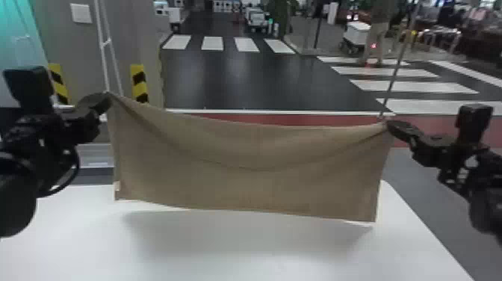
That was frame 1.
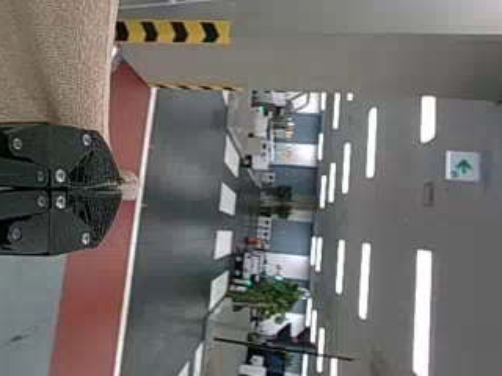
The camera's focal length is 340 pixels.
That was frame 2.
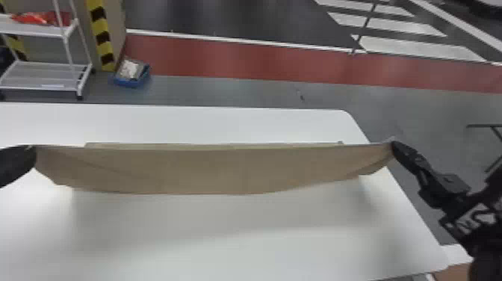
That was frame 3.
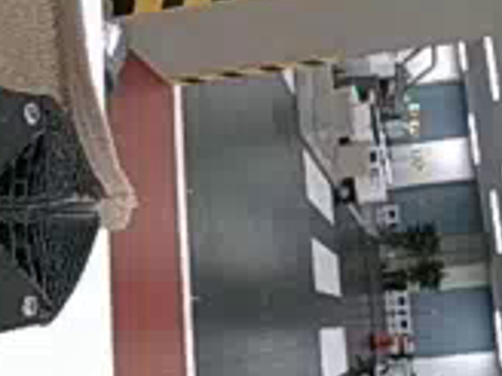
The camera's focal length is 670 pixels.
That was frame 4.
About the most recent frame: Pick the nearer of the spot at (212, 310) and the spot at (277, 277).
spot at (212, 310)
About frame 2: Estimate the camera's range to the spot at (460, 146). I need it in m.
3.06
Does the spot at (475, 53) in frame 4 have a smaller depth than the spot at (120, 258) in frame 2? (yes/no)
No.
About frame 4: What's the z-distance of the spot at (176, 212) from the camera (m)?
3.15
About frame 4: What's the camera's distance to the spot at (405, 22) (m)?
2.62
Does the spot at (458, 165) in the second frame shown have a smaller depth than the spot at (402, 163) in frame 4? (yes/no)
Yes.
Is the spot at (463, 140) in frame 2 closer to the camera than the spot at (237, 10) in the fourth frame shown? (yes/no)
No.
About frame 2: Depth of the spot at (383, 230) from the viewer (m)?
5.16
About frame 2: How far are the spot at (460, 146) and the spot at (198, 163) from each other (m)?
3.04
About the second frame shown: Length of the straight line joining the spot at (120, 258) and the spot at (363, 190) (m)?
5.19
